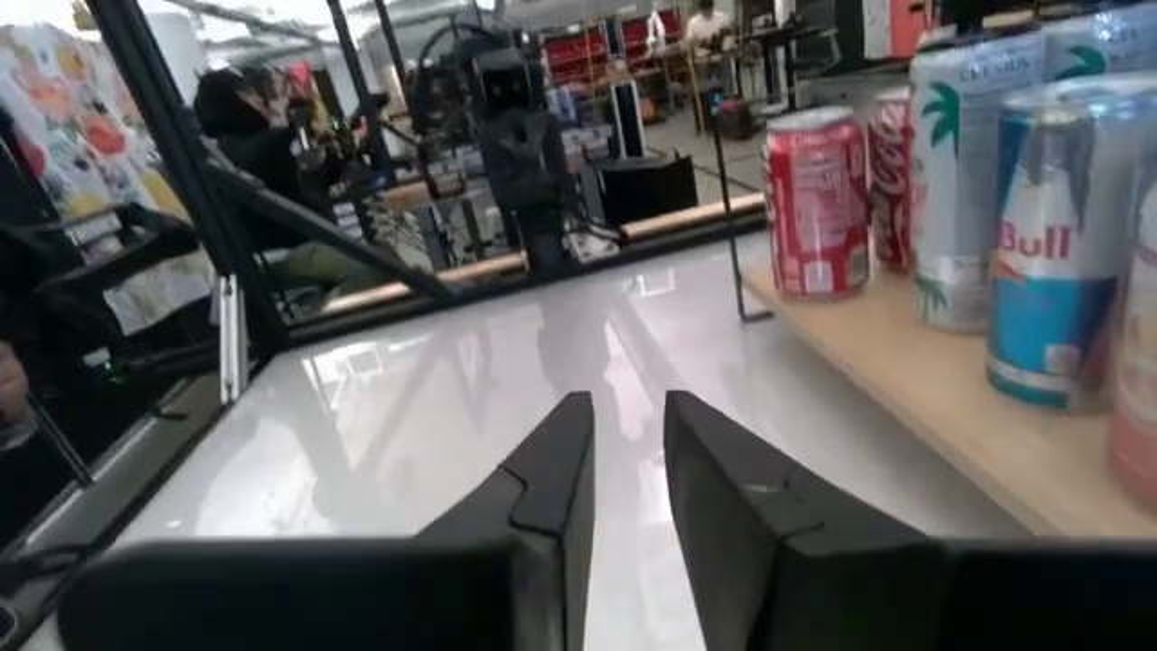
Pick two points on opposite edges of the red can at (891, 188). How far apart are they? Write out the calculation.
Actual span: about 12.1 cm
Endpoints: (891, 91), (891, 268)
Span in pixels = 268 - 91 = 177 px
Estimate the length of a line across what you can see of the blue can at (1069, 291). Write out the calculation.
Actual span: about 13.2 cm
Endpoints: (1063, 407), (1080, 80)
Span in pixels = sqrt((1080 - 1063)^2 + (407 - 80)^2) = 327 px
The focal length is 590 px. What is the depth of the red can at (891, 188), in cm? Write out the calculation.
Distance = focal length * actual span / span in pixels = 590 * 12.1 / 177 = 40.3 cm
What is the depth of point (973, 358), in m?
0.297
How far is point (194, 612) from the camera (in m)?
0.037
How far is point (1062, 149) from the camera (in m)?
0.213
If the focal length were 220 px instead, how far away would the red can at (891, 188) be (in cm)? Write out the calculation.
Distance = focal length * actual span / span in pixels = 220 * 12.1 / 177 = 15.0 cm
